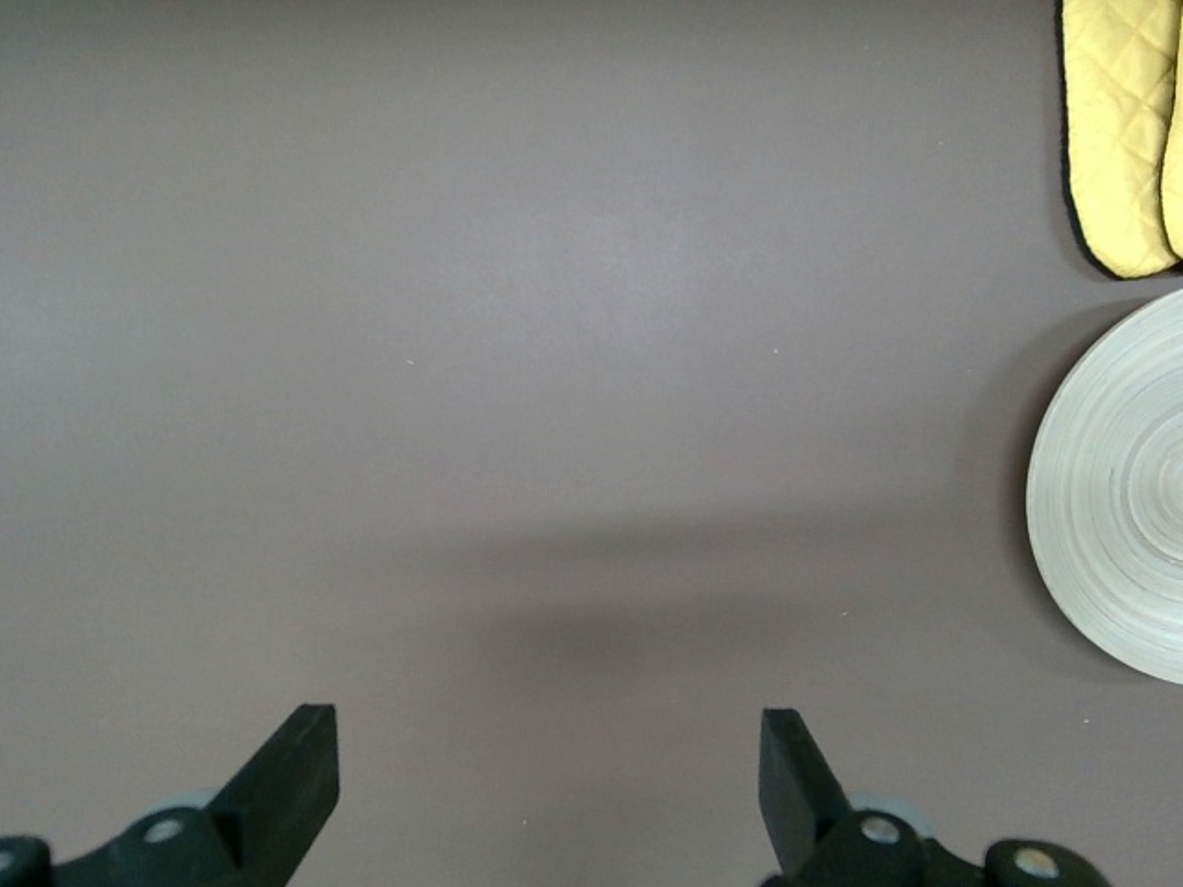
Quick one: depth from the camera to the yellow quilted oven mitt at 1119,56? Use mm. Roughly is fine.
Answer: 501 millimetres
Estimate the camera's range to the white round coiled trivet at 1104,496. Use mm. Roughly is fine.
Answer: 522 millimetres
